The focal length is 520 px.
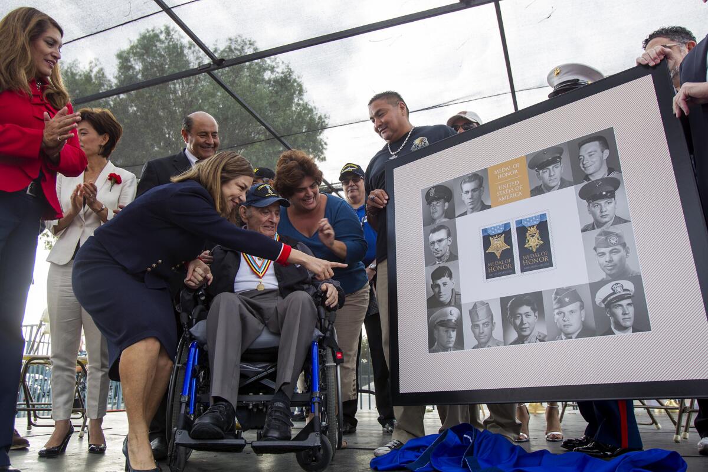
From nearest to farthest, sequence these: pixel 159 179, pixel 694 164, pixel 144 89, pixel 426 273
1. pixel 694 164
2. pixel 426 273
3. pixel 159 179
4. pixel 144 89

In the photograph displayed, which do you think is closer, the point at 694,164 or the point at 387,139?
the point at 694,164

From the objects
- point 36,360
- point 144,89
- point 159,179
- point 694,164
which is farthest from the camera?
point 36,360

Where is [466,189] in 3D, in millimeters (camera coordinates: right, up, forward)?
(508, 212, 2340)

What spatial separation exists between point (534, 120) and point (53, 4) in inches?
153

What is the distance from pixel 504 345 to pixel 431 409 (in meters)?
7.18

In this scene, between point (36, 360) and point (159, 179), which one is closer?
point (159, 179)

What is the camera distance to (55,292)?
2.81m

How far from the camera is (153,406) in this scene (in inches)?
80.8

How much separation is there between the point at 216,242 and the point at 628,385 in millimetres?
1566

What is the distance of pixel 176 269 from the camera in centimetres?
220

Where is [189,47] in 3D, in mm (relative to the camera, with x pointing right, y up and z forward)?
(-1419, 1628, 4469)

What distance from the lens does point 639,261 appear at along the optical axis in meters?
1.76

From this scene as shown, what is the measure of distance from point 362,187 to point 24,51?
284 cm

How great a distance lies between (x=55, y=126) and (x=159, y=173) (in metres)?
1.06

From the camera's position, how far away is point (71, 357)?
2842 mm

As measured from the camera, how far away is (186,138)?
349 cm

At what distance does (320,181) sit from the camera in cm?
336

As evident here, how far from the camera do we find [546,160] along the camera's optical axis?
210cm

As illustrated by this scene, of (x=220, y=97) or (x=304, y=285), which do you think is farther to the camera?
(x=220, y=97)

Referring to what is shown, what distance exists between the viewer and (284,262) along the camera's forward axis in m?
2.14

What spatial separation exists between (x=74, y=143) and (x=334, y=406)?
64.6 inches

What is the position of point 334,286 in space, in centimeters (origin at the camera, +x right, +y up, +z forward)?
(-9, -24, 247)
